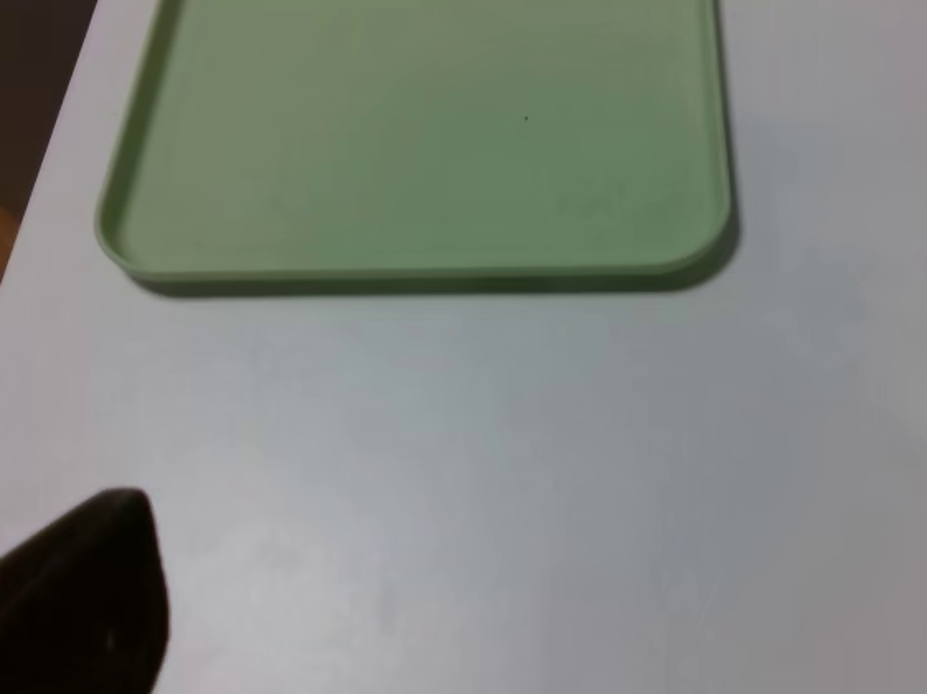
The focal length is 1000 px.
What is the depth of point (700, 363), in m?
0.358
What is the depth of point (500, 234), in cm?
38.4
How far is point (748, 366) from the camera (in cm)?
35.7
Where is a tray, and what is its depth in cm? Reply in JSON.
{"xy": [390, 93], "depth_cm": 41.9}
